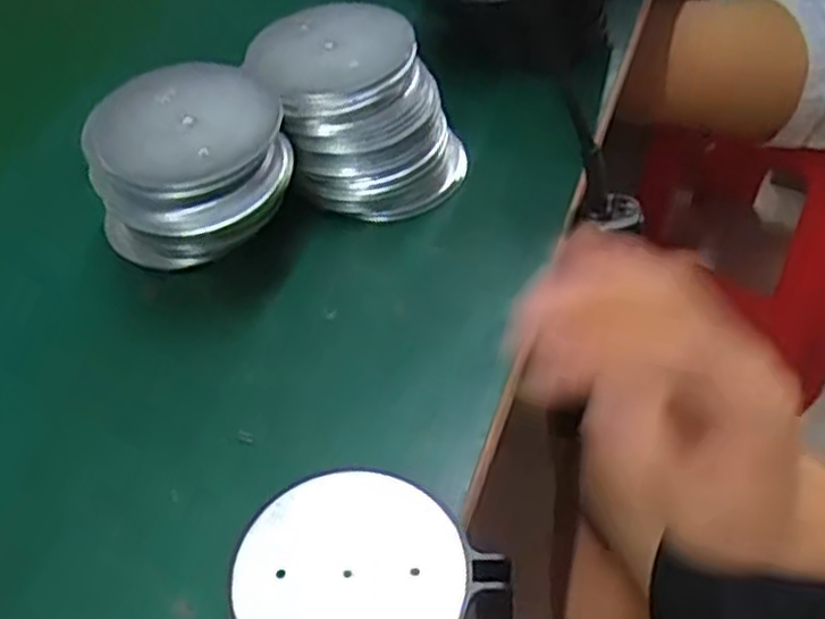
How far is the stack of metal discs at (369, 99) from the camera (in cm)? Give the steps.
Opposite edges: (312, 7), (407, 219)
True span ≈ 13.5 cm
Span in the image = √((407 − 312)² + (219 − 7)²) = 232 px
Focal length ≈ 850 px
Depth = focal length × true span / span in the image = 850 × 13.5 / 232 = 49.5 cm
